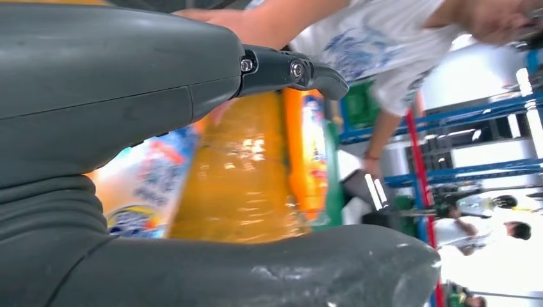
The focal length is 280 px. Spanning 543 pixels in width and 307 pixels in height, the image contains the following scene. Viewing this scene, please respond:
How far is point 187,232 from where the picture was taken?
0.33 m

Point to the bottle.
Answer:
(237, 179)
